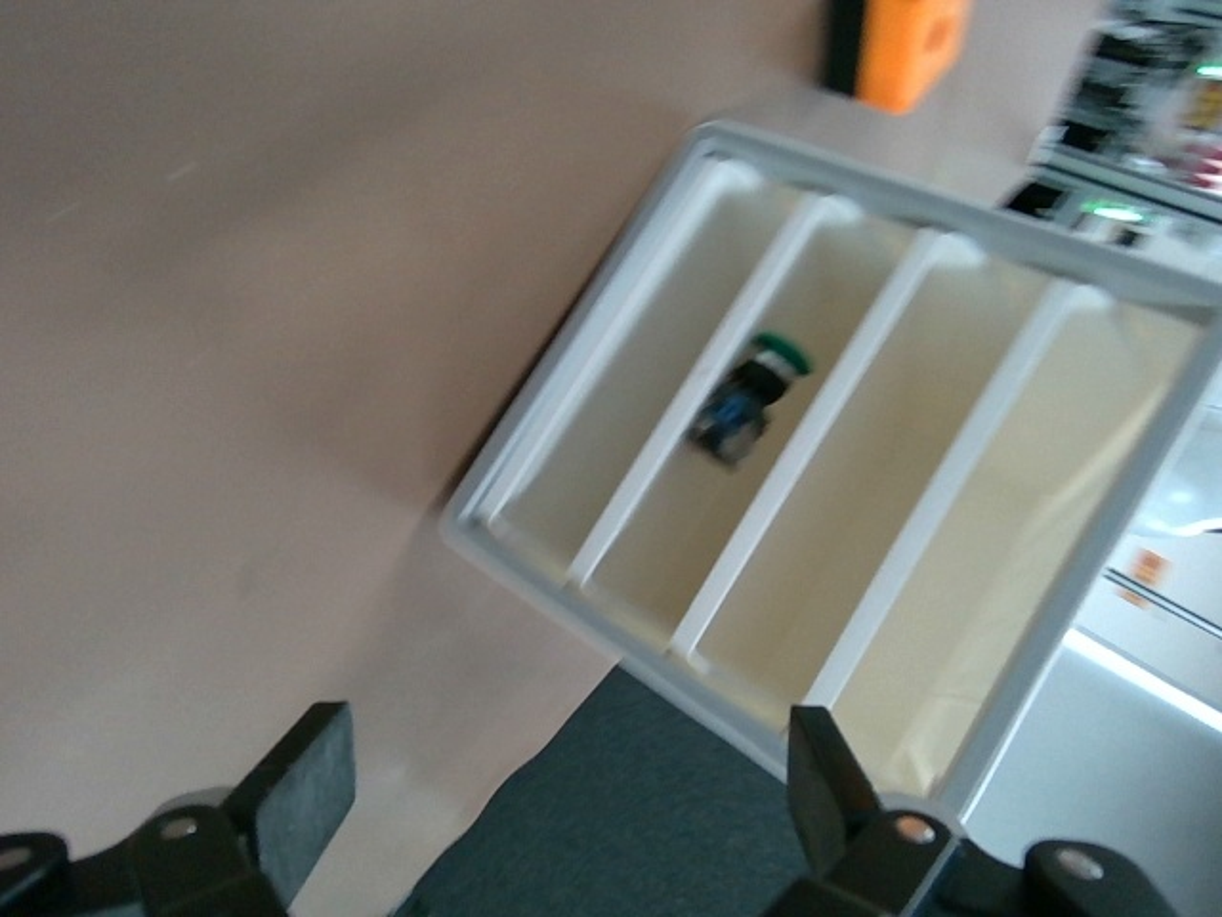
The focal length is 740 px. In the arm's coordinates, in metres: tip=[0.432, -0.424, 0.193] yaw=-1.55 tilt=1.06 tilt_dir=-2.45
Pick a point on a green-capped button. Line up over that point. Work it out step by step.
Green-capped button: at (753, 396)
Spot straight below the gripper: (156, 367)
Error right in the image ≈ 0.244 m
Error up in the image ≈ -0.125 m
Image right, in the arm's axes = (cos(yaw), sin(yaw)) = (cos(-1.55), sin(-1.55)) = (0.021, -1.000)
Image up, in the arm's axes = (-sin(yaw), cos(yaw)) = (1.000, 0.021)
Move = error right × image right + error up × image up = 0.244 × (0.021, -1.000) + (-0.125) × (1.000, 0.021) = (-0.120, -0.247) m
Target = tip + move = (0.432, -0.424) + (-0.120, -0.247) = (0.312, -0.671) m
Length of the move = √((-0.120)² + (-0.247)²) = 0.275 m
Lined up before moving (within 0.02 m)? 0.275 ≥ 0.02, so no
